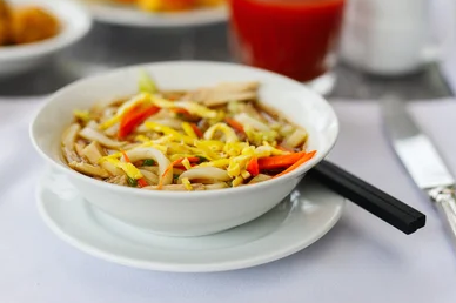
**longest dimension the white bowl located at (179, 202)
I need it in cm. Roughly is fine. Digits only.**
15

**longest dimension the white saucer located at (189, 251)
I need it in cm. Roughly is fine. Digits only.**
14

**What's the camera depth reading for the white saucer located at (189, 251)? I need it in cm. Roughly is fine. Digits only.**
59

